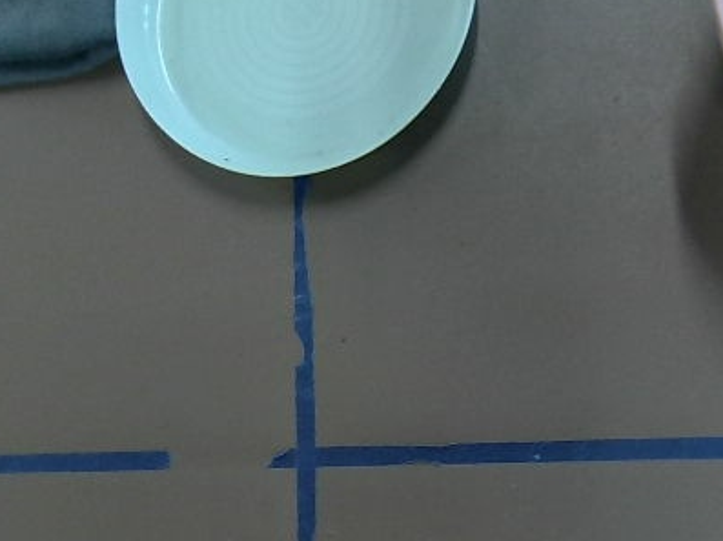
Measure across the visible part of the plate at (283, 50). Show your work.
Physical span ≈ 17.6 cm
Edge pixels: (121, 53), (458, 53)
Span in the image = 458 − 121 = 337 px
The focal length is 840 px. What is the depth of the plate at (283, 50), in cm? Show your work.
Depth = focal length × physical span ÷ span in the image = 840 × 17.6 ÷ 337 = 43.9 cm
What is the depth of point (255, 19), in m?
0.44
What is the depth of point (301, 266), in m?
0.43
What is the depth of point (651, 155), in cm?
39.9
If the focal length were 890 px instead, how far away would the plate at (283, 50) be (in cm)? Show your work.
Depth = focal length × physical span ÷ span in the image = 890 × 17.6 ÷ 337 = 46.5 cm
